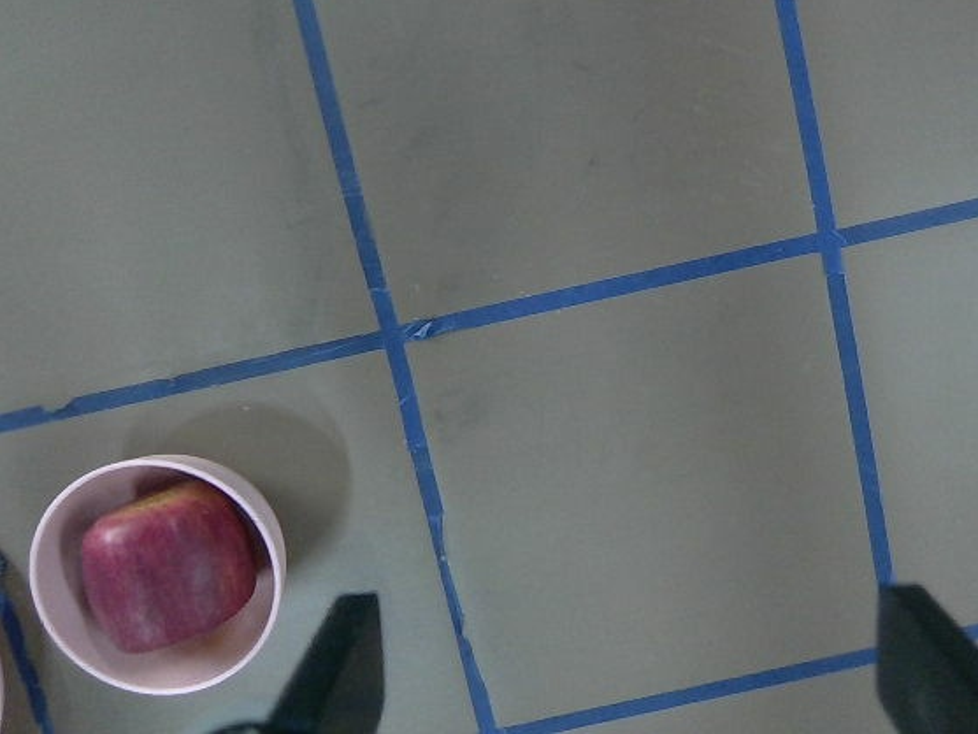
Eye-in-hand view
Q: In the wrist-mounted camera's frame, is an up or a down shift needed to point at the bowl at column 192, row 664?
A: down
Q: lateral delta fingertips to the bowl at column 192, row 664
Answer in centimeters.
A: 19.9 cm left
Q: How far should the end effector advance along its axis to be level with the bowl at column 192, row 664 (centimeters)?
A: 22.9 cm
